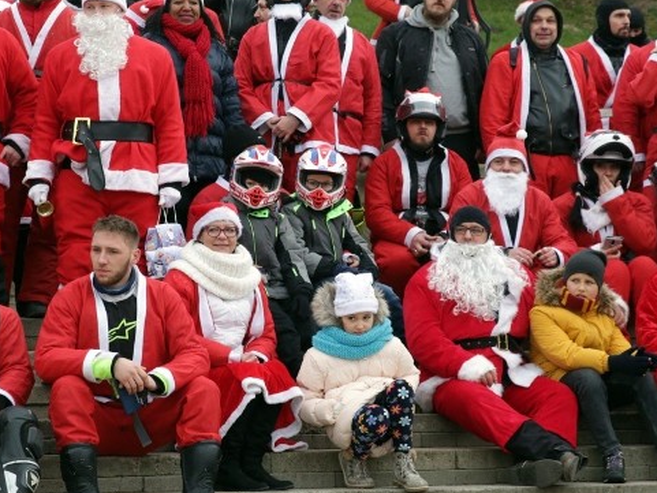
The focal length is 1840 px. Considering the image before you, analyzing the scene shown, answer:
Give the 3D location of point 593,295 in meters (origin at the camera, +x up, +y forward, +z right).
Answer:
(-0.28, 10.66, 1.53)

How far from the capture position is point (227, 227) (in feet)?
33.2

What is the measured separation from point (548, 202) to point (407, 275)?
1.01m

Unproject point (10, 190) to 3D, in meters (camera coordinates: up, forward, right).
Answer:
(0.34, 11.17, -1.94)

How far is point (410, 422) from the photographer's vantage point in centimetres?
973

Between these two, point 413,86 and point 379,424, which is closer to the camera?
point 379,424

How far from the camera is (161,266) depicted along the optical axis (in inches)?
410

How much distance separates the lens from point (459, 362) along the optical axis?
10470 millimetres

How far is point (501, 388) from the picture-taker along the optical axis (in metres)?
10.5

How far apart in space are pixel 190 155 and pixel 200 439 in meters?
3.12

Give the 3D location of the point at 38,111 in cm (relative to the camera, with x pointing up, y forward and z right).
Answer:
(78, 1064, -168)

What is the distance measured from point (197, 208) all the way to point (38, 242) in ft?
3.45

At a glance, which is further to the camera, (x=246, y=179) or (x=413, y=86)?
(x=413, y=86)

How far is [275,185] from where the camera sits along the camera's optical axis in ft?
35.9

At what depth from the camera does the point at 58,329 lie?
30.3 feet

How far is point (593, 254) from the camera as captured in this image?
10737 millimetres

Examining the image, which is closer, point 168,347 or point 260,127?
point 168,347

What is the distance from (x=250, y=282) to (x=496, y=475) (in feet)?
5.78

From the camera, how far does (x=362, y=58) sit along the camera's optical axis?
41.9 feet

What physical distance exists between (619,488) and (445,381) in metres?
1.14

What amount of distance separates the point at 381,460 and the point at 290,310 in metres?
1.21
